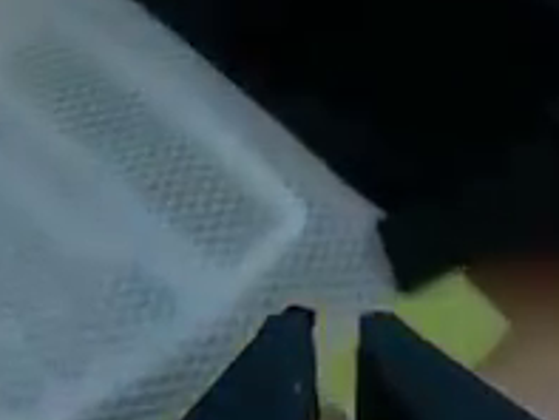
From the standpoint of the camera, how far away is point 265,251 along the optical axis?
0.832ft

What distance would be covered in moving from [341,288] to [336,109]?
0.201 feet

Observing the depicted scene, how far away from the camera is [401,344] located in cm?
9.6

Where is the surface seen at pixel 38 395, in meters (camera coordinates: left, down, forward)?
(0.056, 0.043, 0.214)

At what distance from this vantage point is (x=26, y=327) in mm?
224

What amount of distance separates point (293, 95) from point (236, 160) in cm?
3.2

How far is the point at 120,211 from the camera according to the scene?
25.2 centimetres

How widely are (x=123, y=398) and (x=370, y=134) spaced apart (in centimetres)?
11.4

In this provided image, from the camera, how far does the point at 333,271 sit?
0.835 feet

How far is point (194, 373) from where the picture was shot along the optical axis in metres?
0.226

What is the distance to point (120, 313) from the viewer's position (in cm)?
23.2

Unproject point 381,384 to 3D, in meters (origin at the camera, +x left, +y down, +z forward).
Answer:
(-0.009, 0.016, 0.087)

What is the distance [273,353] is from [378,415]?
0.038 feet

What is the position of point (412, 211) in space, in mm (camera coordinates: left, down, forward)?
(-38, 0, 270)

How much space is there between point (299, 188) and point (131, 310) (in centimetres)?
6.4

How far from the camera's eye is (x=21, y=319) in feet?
0.741

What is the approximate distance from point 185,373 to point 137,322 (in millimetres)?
18

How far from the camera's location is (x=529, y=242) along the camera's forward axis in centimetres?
27.9
